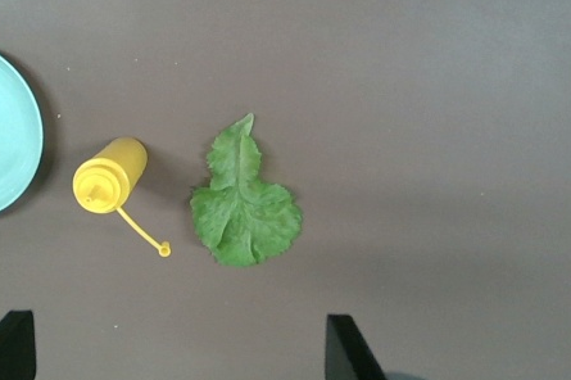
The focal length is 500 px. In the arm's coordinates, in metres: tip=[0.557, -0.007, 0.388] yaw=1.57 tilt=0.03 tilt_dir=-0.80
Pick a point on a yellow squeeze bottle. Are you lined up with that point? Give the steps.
Yellow squeeze bottle: at (104, 181)
Going straight down, the gripper lands at: (211, 151)
Error right in the image ≈ -0.083 m
Error up in the image ≈ -0.002 m
Image right, in the arm's axes = (cos(yaw), sin(yaw)) = (cos(1.57), sin(1.57)) = (0.001, 1.000)
Image up, in the arm's axes = (-sin(yaw), cos(yaw)) = (-1.000, 0.001)
Move = error right · image right + error up · image up = -0.083 · (0.001, 1.000) + (-0.002) · (-1.000, 0.001) = (0.002, -0.083) m
Goal = tip + move = (0.557, -0.007) + (0.002, -0.083) = (0.559, -0.090) m
Distance to move = √(0.002² + (-0.083)²) = 0.083 m
Lined up (within 0.02 m)? 0.083 ≥ 0.02, so no
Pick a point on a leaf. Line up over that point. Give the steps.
Leaf: at (247, 218)
Going straight down, the gripper lands at: (211, 151)
Error right in the image ≈ 0.038 m
Error up in the image ≈ -0.075 m
Image right, in the arm's axes = (cos(yaw), sin(yaw)) = (cos(1.57), sin(1.57)) = (0.001, 1.000)
Image up, in the arm's axes = (-sin(yaw), cos(yaw)) = (-1.000, 0.001)
Move = error right · image right + error up · image up = 0.038 · (0.001, 1.000) + (-0.075) · (-1.000, 0.001) = (0.075, 0.038) m
Goal = tip + move = (0.557, -0.007) + (0.075, 0.038) = (0.632, 0.031) m
Distance to move = √(0.075² + 0.038²) = 0.084 m
Lined up to begin with (within 0.02 m)? 0.084 ≥ 0.02, so no
